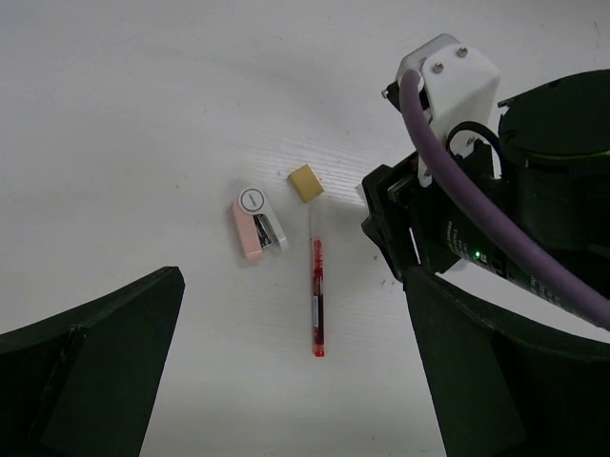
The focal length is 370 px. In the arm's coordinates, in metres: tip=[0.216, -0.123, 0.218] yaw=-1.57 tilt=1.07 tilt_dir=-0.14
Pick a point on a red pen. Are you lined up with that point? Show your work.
Red pen: at (316, 242)
Going straight down, the gripper lands at: (243, 287)
Offset right in the image ≈ 0.069 m
Offset up in the image ≈ 0.044 m
Image right, in the arm's axes = (cos(yaw), sin(yaw)) = (cos(-1.57), sin(-1.57)) = (0.001, -1.000)
Image up, in the arm's axes = (-sin(yaw), cos(yaw)) = (1.000, 0.001)
Move = offset right × image right + offset up × image up = 0.069 × (0.001, -1.000) + 0.044 × (1.000, 0.001) = (0.044, -0.069) m
Target = tip + move = (0.216, -0.123) + (0.044, -0.069) = (0.260, -0.192) m
Distance to move = √(0.044² + (-0.069)²) = 0.082 m
Lined up (within 0.02 m)? 0.082 ≥ 0.02, so no
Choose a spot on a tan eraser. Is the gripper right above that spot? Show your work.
Tan eraser: at (303, 180)
Going straight down, the gripper lands at: (243, 287)
Offset right in the image ≈ 0.054 m
Offset up in the image ≈ 0.104 m
Image right, in the arm's axes = (cos(yaw), sin(yaw)) = (cos(-1.57), sin(-1.57)) = (0.001, -1.000)
Image up, in the arm's axes = (-sin(yaw), cos(yaw)) = (1.000, 0.001)
Move = offset right × image right + offset up × image up = 0.054 × (0.001, -1.000) + 0.104 × (1.000, 0.001) = (0.104, -0.054) m
Target = tip + move = (0.216, -0.123) + (0.104, -0.054) = (0.320, -0.177) m
Distance to move = √(0.104² + (-0.054)²) = 0.117 m
Lined up (within 0.02 m)? 0.117 ≥ 0.02, so no
